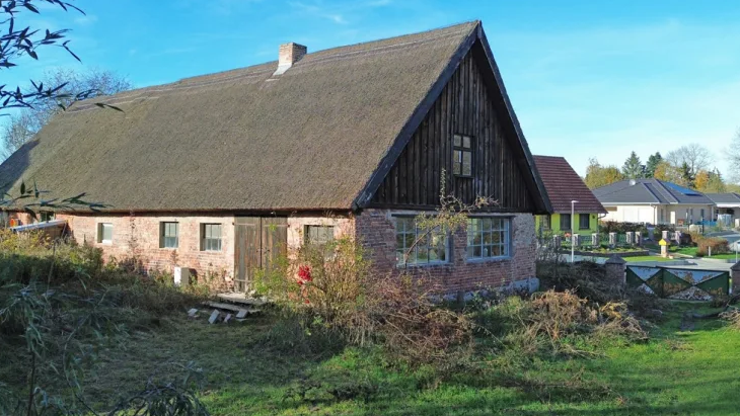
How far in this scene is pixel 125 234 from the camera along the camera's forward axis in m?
18.7

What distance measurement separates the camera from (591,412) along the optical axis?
316 inches

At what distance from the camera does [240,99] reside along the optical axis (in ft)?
65.9

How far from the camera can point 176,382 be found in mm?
3542

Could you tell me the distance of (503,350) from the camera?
36.9ft

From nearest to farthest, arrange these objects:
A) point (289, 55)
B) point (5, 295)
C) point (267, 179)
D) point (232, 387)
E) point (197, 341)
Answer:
point (5, 295) → point (232, 387) → point (197, 341) → point (267, 179) → point (289, 55)

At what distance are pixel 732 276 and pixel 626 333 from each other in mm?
7785

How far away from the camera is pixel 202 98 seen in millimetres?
21628

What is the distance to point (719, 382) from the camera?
31.4 ft

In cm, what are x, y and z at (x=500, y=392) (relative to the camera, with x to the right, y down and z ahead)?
(180, 256, 878)

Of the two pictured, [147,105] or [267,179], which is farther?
[147,105]

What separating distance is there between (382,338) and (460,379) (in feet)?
6.91

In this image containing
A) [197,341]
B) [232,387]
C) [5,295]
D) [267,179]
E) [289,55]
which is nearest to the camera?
[5,295]

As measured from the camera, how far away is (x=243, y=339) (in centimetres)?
1184

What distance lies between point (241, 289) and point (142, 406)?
13.0 metres

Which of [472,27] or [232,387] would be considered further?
[472,27]

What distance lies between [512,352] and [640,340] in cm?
337

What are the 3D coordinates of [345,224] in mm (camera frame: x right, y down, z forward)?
(-551, 356, 13904)

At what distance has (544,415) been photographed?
7869 millimetres

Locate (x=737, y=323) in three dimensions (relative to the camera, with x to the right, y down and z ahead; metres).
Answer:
(7.95, 2.50, 13.75)

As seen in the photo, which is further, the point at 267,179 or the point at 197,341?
the point at 267,179

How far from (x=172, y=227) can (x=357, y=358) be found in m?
9.39

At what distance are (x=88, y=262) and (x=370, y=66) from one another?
9471 mm
